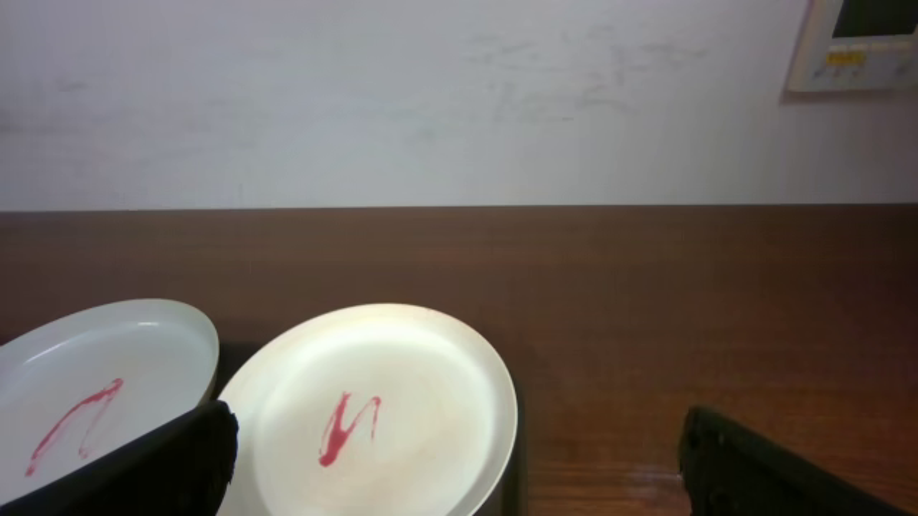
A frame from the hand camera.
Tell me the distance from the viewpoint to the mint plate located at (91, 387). 33.8 cm
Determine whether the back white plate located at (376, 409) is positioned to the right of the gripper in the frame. no
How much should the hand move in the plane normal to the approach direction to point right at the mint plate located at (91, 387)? left by 26.9 cm, down by 15.7 cm
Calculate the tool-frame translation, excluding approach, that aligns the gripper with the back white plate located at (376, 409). left by 5.4 cm, down by 15.3 cm
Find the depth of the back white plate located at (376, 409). 31.4 cm
